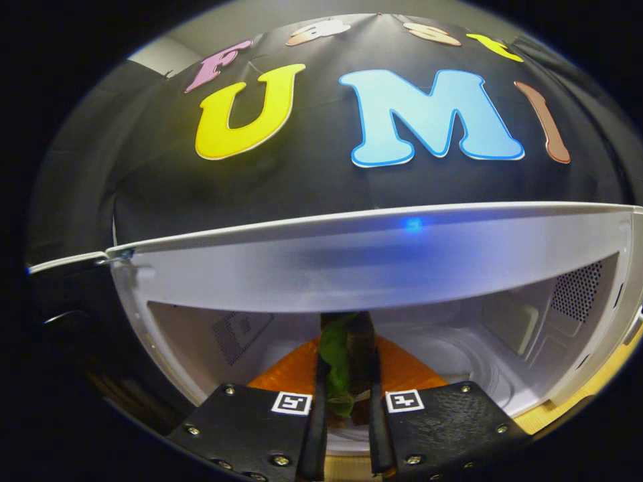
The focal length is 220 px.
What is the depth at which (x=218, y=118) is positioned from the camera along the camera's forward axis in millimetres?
418

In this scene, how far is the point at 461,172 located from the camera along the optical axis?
30.9 centimetres

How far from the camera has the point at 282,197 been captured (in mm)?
396

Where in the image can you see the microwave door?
[64,262]

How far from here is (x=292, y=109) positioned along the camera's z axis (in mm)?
379

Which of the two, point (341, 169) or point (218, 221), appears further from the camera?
point (218, 221)

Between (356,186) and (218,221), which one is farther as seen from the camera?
(218,221)

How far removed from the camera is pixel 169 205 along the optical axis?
18.20 inches

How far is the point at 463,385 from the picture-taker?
2.23 inches

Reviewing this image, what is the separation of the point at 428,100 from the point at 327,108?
0.661 feet

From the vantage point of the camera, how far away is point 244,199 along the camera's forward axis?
414mm

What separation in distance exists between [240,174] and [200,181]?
11.6 cm

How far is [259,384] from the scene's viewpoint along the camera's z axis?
7.8 cm

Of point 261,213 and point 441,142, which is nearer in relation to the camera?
point 441,142

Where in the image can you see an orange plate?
(402,368)

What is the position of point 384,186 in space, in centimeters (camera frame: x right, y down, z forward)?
(10.4, -10.7, 35.0)

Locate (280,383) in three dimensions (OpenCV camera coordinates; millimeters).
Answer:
(-22, 75, 80)

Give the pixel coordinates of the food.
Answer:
(337, 361)

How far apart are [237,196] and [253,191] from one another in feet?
0.13

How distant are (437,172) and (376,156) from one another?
0.11m
